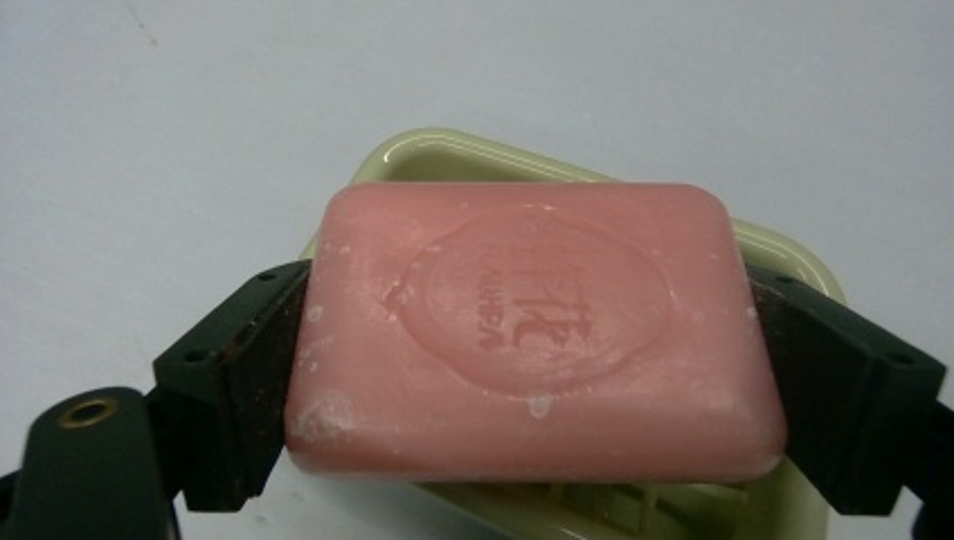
> Estimate the actual length of the soap bar. I need it in m. Tell me briefly.
Physically, the soap bar is about 0.073 m in length.
> Jaw opening for the soap bar? I need it in m. Tell me briefly.
The real-world width of the soap bar is close to 0.049 m.
